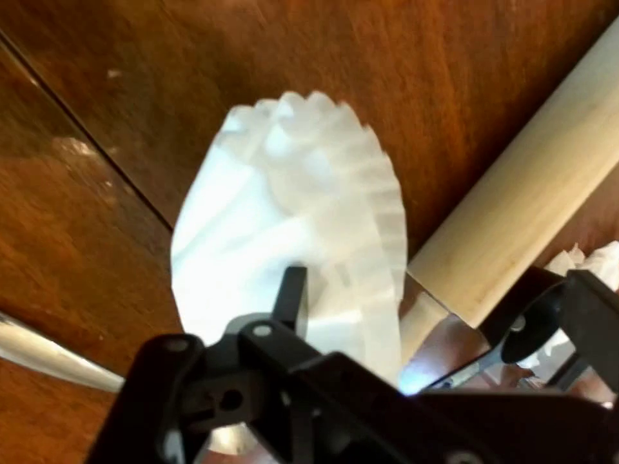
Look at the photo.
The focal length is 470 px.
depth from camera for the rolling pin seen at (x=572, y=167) 26.5 cm
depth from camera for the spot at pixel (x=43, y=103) 16.9 cm
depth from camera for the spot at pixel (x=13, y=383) 21.3 cm
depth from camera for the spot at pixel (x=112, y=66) 17.3 cm
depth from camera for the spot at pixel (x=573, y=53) 29.4 cm
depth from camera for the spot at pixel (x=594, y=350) 13.2 cm
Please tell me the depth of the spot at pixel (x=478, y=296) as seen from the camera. 27.2 cm
